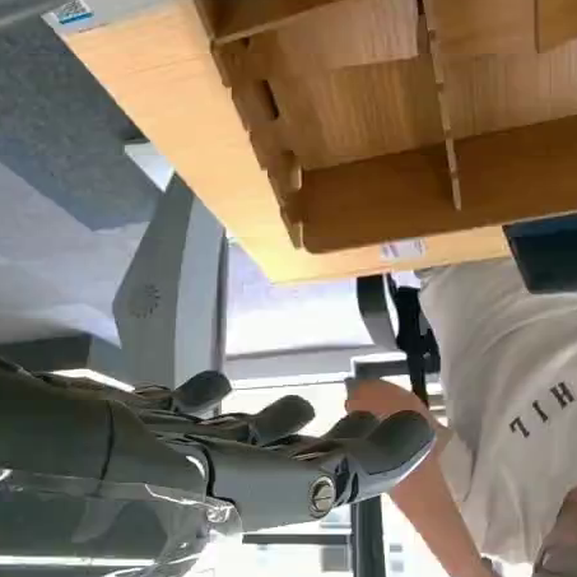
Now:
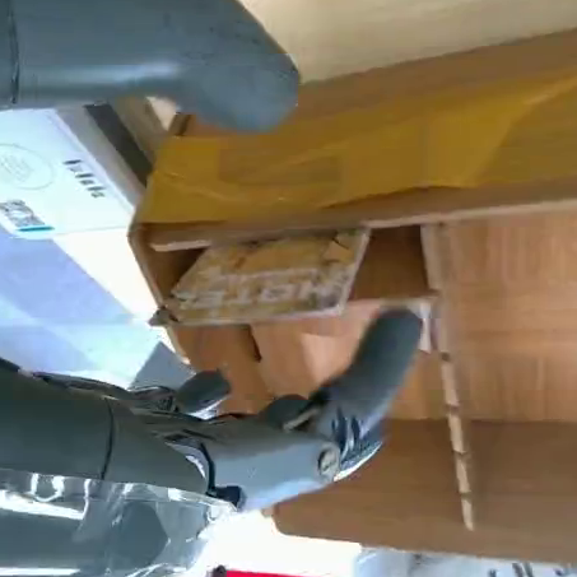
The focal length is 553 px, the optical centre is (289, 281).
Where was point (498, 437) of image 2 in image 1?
[475, 146]
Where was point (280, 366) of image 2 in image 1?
[295, 119]
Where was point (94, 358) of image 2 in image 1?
[72, 288]
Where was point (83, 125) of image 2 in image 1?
out of view
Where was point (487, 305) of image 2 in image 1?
[457, 10]
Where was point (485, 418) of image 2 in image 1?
[462, 136]
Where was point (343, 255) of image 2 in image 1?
out of view
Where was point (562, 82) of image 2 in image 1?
out of view
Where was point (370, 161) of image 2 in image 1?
out of view
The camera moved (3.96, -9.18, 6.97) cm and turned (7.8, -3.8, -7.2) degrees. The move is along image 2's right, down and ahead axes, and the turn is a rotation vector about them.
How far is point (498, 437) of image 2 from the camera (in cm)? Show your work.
Same point in image 1: (475, 146)
Lens distortion: small
With the camera's turn undone = (475, 146) rotated by (-7.8, 3.8, 7.2) degrees = (523, 248)
Shift in y = 248 - 437 = -189 px
Pixels from centre = 248 - 281 = -33 px
Depth = (focal length × move down - pixels from centre × move ahead) / shift = (553 × (-9.18) - (-33) × 6.97) / (-189) = (-5076.54 - (-230.01)) / (-189) = -4846.53 / (-189) = 25.6 cm
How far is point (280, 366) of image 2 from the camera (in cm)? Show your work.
Same point in image 1: (295, 119)
Lens distortion: small
With the camera's turn undone = (295, 119) rotated by (-7.8, 3.8, 7.2) degrees = (346, 202)
Shift in y = 202 - 366 = -164 px
Pixels from centre = 202 - 281 = -79 px
Depth = (focal length × move down - pixels from centre × move ahead) / shift = (553 × (-9.18) - (-79) × 6.97) / (-164) = (-5076.54 - (-550.63)) / (-164) = -4525.91 / (-164) = 27.6 cm
